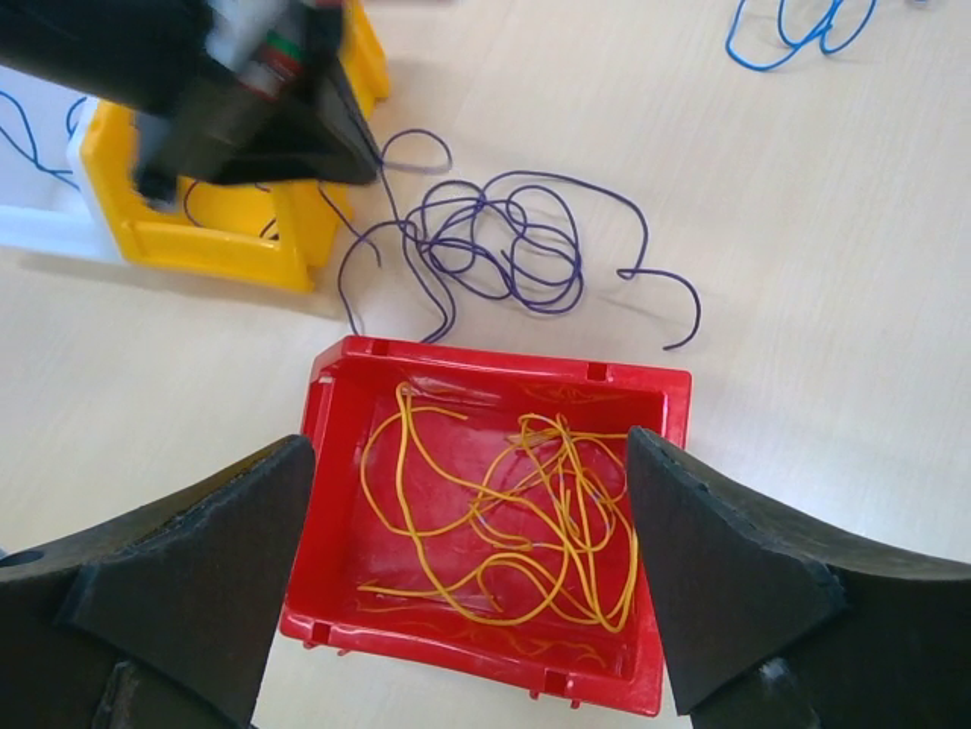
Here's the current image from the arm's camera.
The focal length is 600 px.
axial distance tip to the yellow bin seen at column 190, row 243 ... 17.8 cm
the yellow bin lateral displacement relative to the gripper ... Left: 15.5 cm
the red tray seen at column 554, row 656 offset left or right of the jaws ... Right: 3.0 cm
